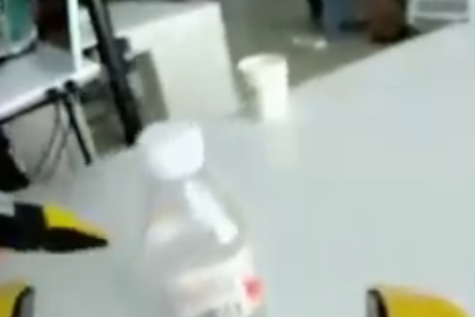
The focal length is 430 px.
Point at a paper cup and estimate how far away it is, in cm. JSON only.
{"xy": [265, 73], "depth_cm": 60.8}
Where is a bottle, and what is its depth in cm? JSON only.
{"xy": [199, 257], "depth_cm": 20.2}
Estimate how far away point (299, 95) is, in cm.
68.9
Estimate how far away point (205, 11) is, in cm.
203.1
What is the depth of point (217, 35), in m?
2.08
